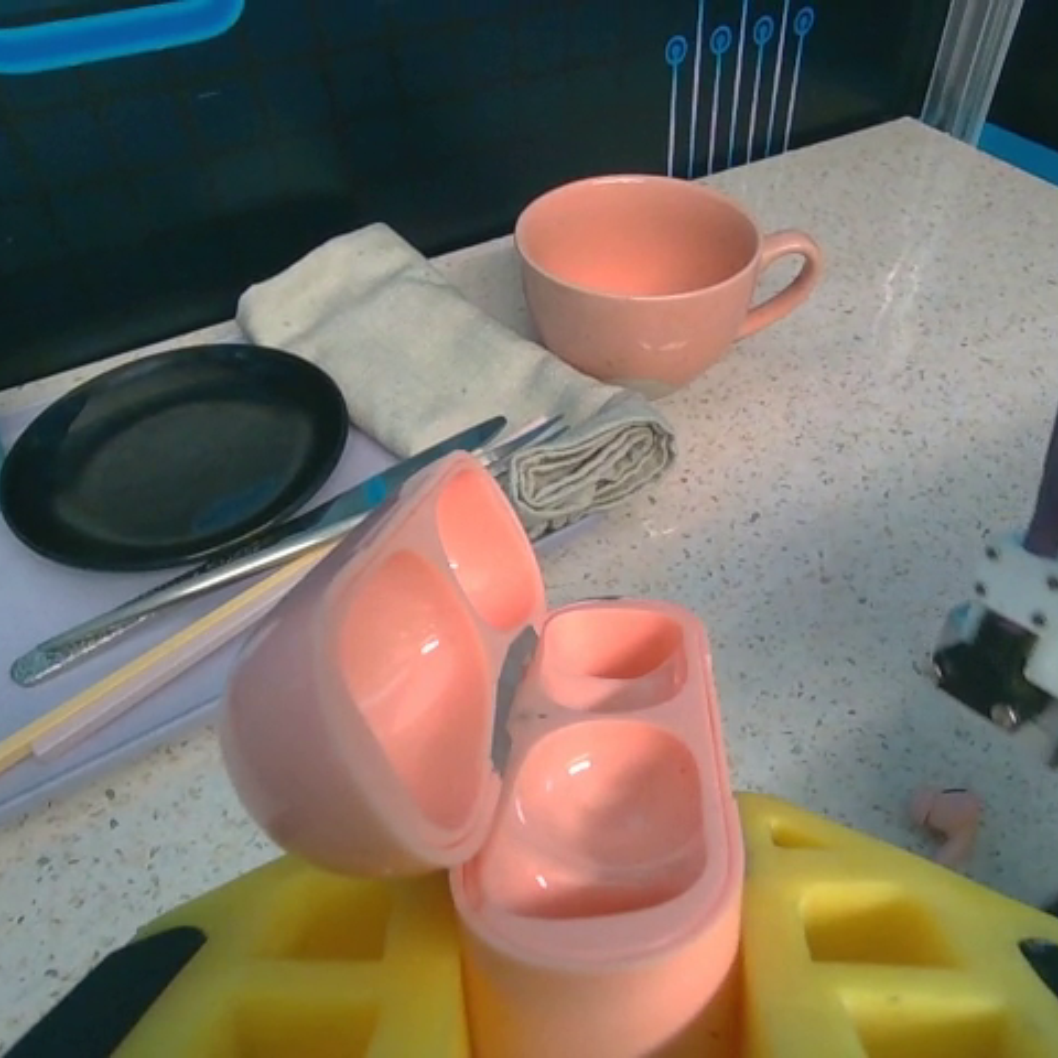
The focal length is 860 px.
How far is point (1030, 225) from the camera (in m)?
0.569
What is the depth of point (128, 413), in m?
0.408
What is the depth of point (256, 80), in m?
0.433
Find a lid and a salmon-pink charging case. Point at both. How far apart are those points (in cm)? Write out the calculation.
Lid: pixel (424, 622), depth ≈ 7.7 cm
Salmon-pink charging case: pixel (580, 816), depth ≈ 7.4 cm
Offset in the image plane ≈ 2.2 cm
Depth offset = 7.7 - 7.4 = 0.3 cm
Straight-line distance = √(offset in the image plane² + depth offset²) = √(2.2² + 0.3²) = 2.2 cm
